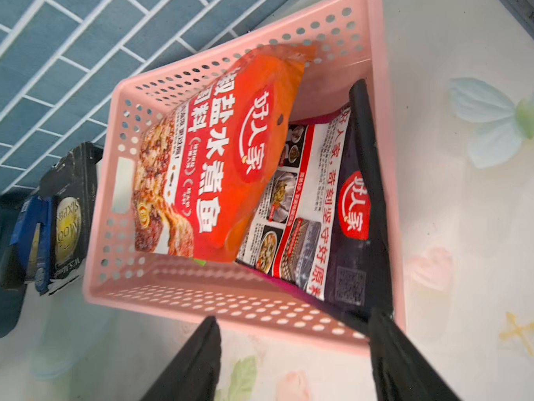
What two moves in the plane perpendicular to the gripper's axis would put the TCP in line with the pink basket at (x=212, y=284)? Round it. 9 centimeters left / 16 centimeters down.
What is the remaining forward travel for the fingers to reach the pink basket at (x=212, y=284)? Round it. ~16 centimeters.
